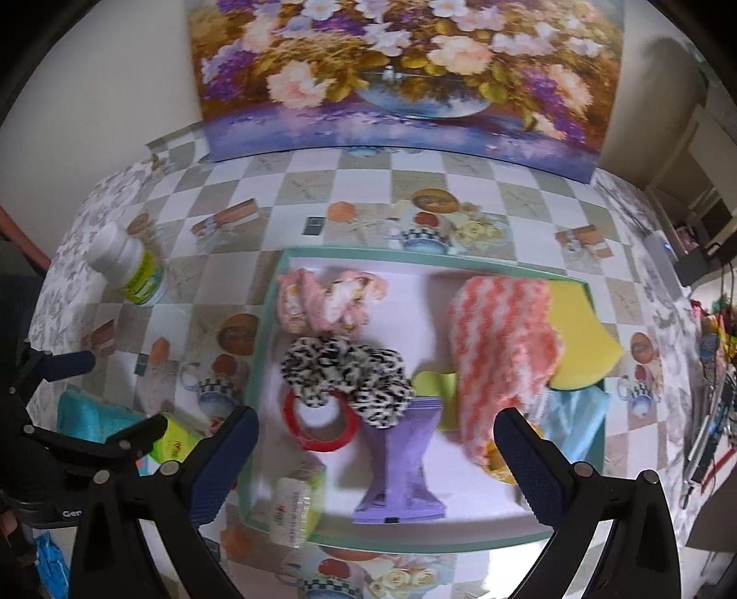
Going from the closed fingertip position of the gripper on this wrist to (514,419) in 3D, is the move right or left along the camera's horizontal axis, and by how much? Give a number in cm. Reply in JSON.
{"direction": "right", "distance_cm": 5.0}

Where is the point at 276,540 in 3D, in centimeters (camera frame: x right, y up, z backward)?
(-5.7, -12.8, -12.4)

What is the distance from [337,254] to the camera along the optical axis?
0.24 m

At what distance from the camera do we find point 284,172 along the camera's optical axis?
31.1cm

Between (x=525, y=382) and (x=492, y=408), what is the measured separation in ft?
0.09

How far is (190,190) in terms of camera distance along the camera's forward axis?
0.32 m

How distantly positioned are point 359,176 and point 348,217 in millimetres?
68

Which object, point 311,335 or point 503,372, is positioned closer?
point 503,372

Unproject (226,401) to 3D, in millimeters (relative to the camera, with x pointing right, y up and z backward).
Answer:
(-128, -67, -217)

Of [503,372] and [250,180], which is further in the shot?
[250,180]

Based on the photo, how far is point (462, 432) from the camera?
0.18 meters

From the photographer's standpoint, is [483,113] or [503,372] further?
[483,113]

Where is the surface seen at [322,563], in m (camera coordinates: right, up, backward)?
(-0.042, -0.196, -0.167)

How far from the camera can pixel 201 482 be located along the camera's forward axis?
6.0 centimetres

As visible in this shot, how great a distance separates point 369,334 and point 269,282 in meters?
0.11

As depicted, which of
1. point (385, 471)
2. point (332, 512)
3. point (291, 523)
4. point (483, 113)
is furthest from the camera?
point (483, 113)

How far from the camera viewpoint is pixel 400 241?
0.879 feet

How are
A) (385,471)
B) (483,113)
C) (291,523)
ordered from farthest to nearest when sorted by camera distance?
(483,113), (385,471), (291,523)

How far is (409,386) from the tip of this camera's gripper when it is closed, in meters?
0.07

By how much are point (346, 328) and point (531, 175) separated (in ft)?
1.10

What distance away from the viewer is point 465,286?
204mm

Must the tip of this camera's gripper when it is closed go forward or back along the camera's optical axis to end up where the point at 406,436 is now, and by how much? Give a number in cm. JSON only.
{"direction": "forward", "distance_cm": 4.7}

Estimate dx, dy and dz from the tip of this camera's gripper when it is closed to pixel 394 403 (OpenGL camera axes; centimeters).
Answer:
(1.3, -1.6, -5.2)

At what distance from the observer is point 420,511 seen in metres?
0.15

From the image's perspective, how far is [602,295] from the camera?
0.25 metres

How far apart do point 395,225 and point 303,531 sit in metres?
0.27

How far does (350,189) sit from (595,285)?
30.6cm
